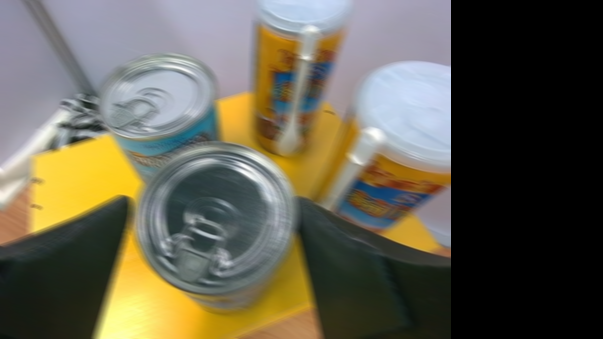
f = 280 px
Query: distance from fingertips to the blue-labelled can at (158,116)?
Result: Roughly 7.5 cm.
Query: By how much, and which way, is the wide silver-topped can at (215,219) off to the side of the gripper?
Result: From here, 0.2 cm right.
